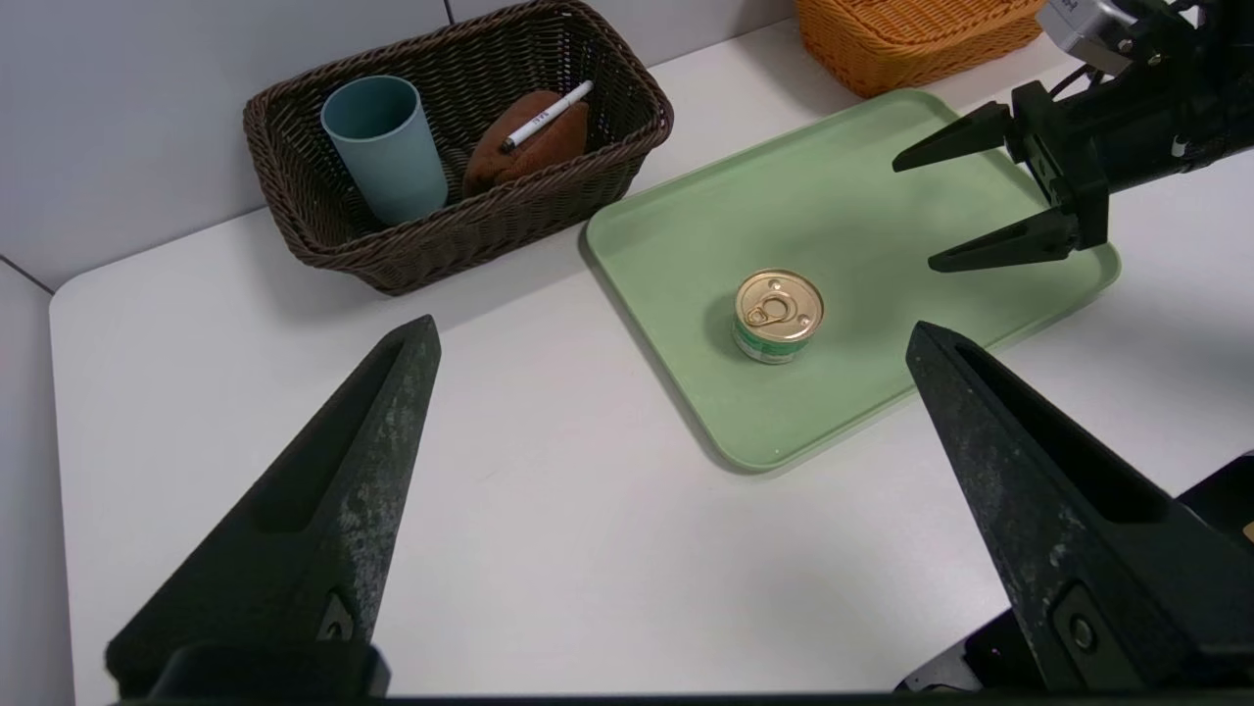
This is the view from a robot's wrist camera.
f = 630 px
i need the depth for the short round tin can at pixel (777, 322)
0.459 metres.
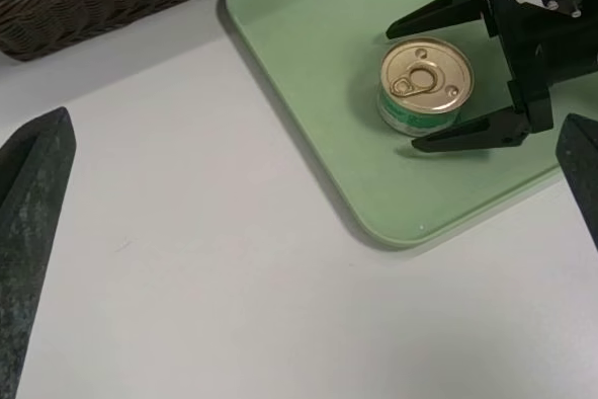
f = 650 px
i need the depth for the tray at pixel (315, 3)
0.536 metres.
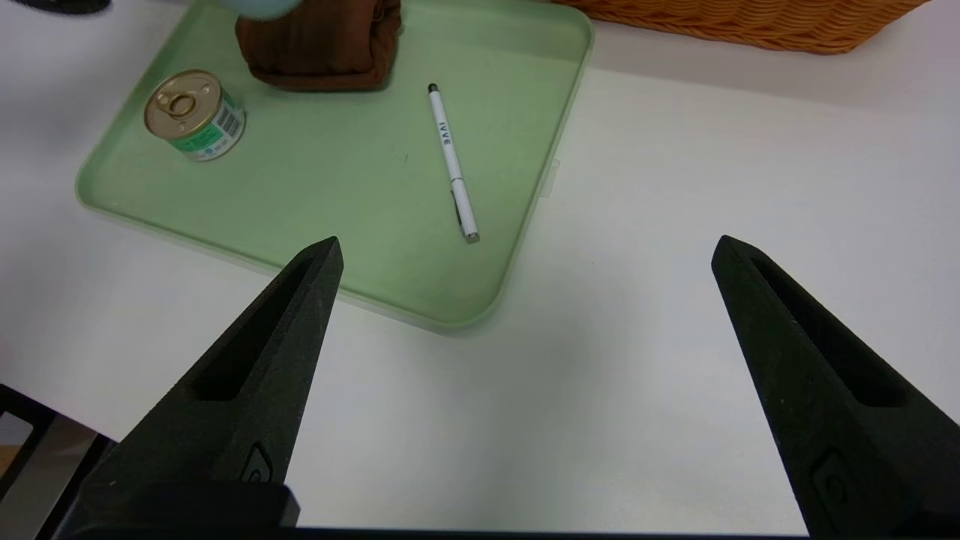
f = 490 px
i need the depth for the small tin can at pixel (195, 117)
0.370 metres.
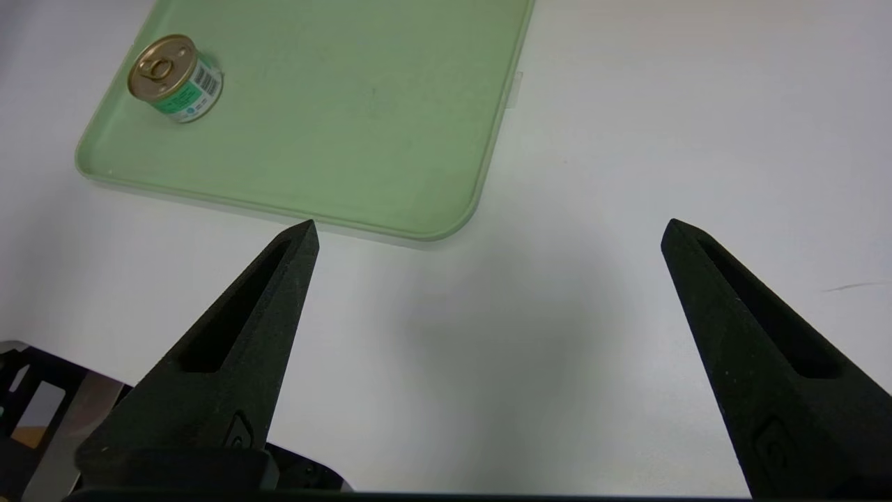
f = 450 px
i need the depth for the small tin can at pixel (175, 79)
0.361 metres.
